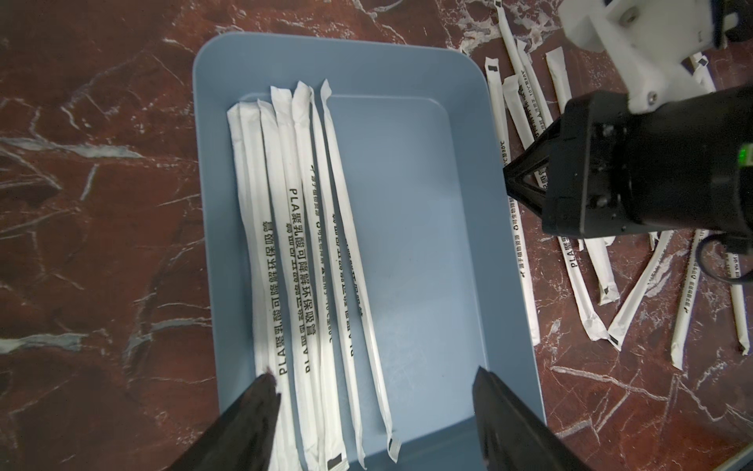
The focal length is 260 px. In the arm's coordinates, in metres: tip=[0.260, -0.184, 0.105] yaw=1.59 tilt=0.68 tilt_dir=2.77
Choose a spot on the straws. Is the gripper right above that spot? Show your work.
Straws: pixel (301, 245)
Going straight down, the gripper lands at: (338, 335)
Offset right in the picture ~ -0.026 m
Offset up in the picture ~ 0.056 m
Picture right, in the arm's axes = (cos(yaw), sin(yaw)) = (cos(1.59), sin(1.59)) = (-0.019, 1.000)
Picture up, in the arm's axes = (-sin(yaw), cos(yaw)) = (-1.000, -0.019)
Move = offset right * picture right + offset up * picture up = -0.026 * (-0.019, 1.000) + 0.056 * (-1.000, -0.019) = (-0.056, -0.027) m
New position = tip + move = (0.260, -0.184) + (-0.056, -0.027) = (0.204, -0.211) m
Distance to move = sqrt((-0.056)**2 + (-0.027)**2) = 0.062 m
Lined up (within 0.02 m)? 0.062 >= 0.02, so no
